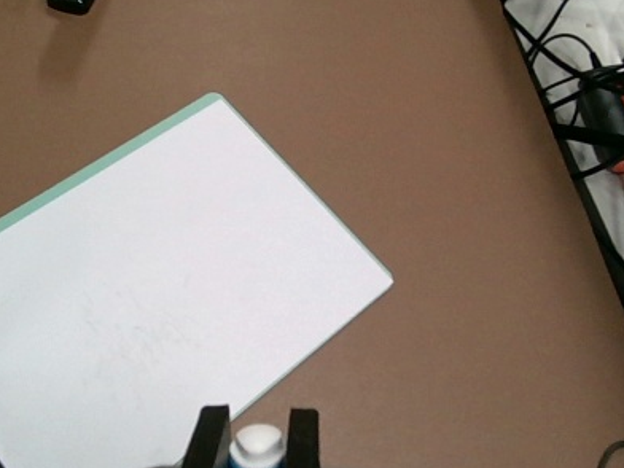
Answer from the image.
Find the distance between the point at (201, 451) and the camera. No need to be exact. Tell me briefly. About 14 centimeters.
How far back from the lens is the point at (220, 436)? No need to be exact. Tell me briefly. 14 centimeters.
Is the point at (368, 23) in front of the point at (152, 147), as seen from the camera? No
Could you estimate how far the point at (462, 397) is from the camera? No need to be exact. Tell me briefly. About 43 centimeters.
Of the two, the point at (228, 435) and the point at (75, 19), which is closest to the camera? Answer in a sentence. The closer one is the point at (228, 435).
